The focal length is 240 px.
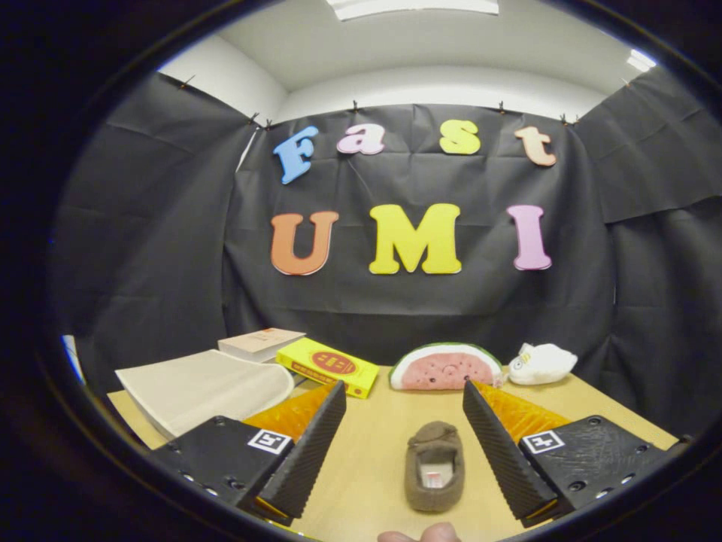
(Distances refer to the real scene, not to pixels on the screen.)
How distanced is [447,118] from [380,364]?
1.32 m

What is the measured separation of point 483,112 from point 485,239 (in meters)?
0.80

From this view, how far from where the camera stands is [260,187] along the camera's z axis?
1098 millimetres

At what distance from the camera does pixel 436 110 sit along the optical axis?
2.975 feet

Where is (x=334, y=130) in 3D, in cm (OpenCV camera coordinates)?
(-18.6, -82.7, 105.5)

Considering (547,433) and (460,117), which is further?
(460,117)

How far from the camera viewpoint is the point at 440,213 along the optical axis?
889 mm

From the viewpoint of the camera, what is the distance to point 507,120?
31.97 inches

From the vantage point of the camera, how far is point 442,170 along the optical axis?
0.89 metres

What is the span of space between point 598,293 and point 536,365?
0.55 meters

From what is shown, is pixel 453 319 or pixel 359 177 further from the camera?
pixel 359 177

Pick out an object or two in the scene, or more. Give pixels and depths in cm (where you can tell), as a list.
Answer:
- small white plush [541,363]: 44.3 cm
- wooden table [376,459]
- yellow box [328,366]: 59.4 cm
- watermelon-slice plush [444,367]: 53.4 cm
- brown slipper-style shoe [435,467]
- pale book [260,343]: 67.1 cm

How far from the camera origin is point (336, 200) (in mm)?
1018

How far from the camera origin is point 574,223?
688 mm

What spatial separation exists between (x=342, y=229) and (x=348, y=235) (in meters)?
0.04

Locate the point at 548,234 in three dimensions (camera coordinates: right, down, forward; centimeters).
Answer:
(72.6, -17.5, 73.5)

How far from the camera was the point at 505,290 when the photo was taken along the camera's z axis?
78.3cm
